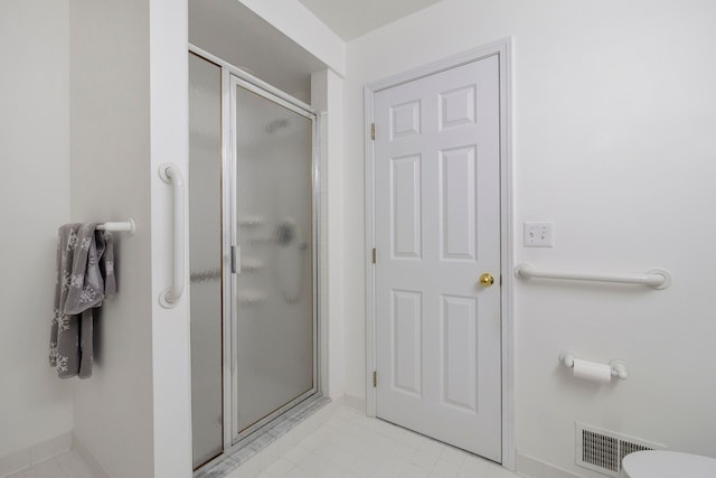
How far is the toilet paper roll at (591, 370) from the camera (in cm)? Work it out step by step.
Edges: (572, 367), (612, 375)
Physical size ≈ 15.9 cm
Size in pixels = √((612 − 572)² + (375 − 367)²) = 41 px
Focal length ≈ 290 px
Distance from the camera = focal length × physical size / size in pixels = 290 × 15.9 / 41 = 112.5 cm
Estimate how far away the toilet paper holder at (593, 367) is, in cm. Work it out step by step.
Edges: (561, 363), (627, 374)
Physical size ≈ 26.3 cm
Size in pixels = √((627 − 561)² + (374 − 363)²) = 67 px
Distance from the camera = focal length × physical size / size in pixels = 290 × 26.3 / 67 = 113.8 cm
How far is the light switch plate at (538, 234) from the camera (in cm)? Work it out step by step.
Edges: (523, 235), (553, 235)
Physical size ≈ 13.2 cm
Size in pixels = 553 − 523 = 30 px
Distance from the camera = focal length × physical size / size in pixels = 290 × 13.2 / 30 = 127.6 cm
